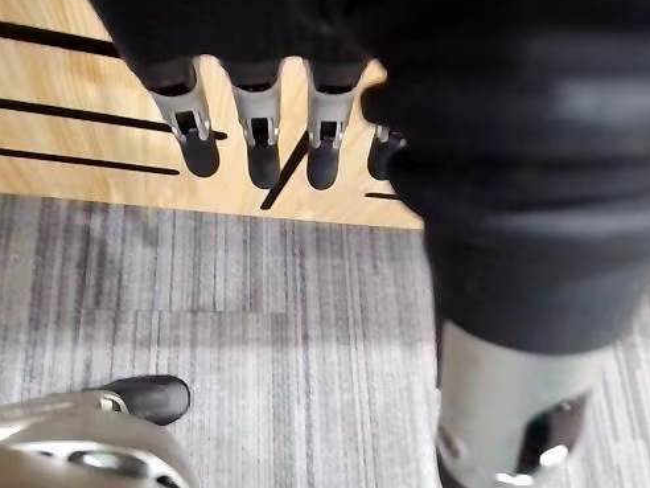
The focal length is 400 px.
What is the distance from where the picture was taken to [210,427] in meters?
0.532

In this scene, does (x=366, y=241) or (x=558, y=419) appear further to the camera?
(x=366, y=241)

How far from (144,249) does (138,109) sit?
28.6 cm

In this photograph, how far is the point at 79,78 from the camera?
31.2 cm

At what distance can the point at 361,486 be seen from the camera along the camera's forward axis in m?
0.572

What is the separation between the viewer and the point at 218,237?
0.625m

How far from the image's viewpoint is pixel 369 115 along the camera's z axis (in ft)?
0.238

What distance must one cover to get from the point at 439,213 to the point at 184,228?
596 millimetres

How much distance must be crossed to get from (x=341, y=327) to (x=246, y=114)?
519 mm

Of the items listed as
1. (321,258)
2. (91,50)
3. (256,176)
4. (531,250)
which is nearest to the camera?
(531,250)

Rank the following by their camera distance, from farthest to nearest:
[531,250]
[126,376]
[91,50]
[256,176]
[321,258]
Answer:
[321,258] > [126,376] > [91,50] > [256,176] > [531,250]

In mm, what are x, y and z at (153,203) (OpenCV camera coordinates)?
(-247, -59, 571)

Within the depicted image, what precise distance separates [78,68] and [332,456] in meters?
0.557

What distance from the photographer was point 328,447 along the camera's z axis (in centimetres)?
57.4

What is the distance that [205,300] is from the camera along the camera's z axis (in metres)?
0.587

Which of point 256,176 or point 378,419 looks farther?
point 378,419

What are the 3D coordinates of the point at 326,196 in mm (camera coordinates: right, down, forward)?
(2, -66, 569)

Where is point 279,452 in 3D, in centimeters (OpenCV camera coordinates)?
(-6.5, 30.0, 54.9)

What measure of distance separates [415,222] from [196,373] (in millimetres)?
411

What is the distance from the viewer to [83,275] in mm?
547

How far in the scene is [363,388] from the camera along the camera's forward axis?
2.036ft

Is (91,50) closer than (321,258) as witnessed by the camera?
Yes

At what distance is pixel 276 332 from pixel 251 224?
0.590 ft
